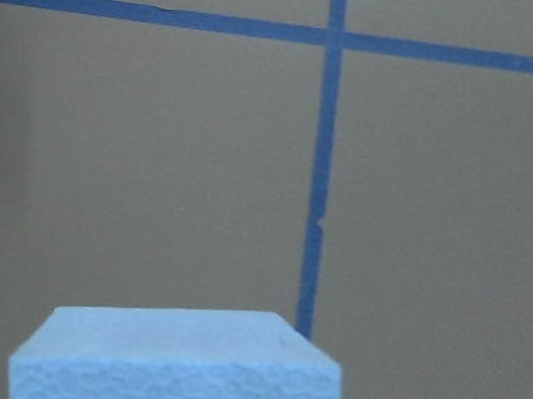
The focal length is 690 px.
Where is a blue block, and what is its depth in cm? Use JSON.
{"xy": [125, 395], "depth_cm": 12.8}
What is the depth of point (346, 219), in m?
0.38
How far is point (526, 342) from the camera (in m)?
0.39
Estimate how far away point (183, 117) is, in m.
0.37
